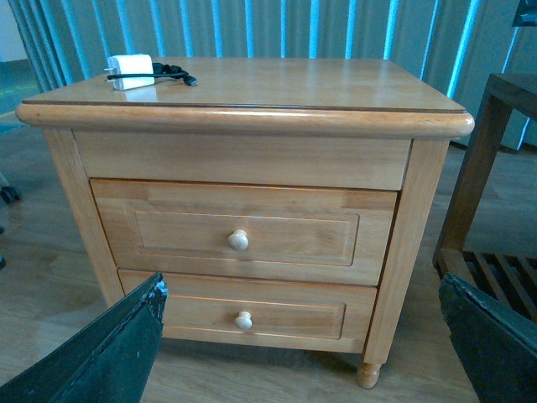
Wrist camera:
In standard image coordinates, where y grows downward, which of the charger at (132, 70) or the small round knob at (238, 239) has the smaller y value?
Answer:
the charger
If this photo were mirrored by mistake, on which side of the small round knob at (238, 239) would the charger at (132, 70) appear, right or left?
Answer:
right
If the robot was trying to centre the charger at (132, 70), did its aim overshoot to the left?
Answer:
no
